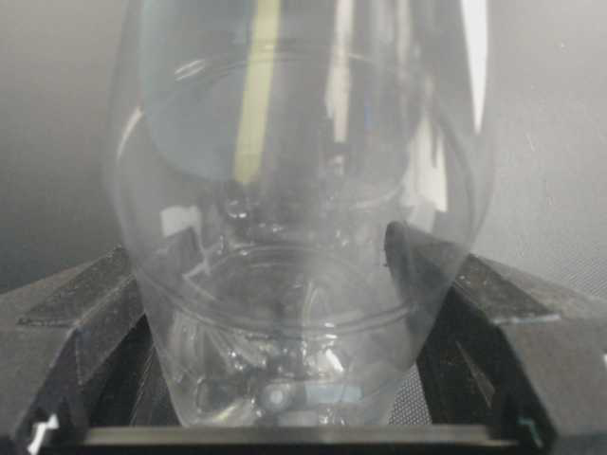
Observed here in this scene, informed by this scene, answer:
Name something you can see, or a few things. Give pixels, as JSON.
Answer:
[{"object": "bottle", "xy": [303, 190]}]

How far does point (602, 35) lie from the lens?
30.5cm

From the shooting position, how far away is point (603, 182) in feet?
0.849

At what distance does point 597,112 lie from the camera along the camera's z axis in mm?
279
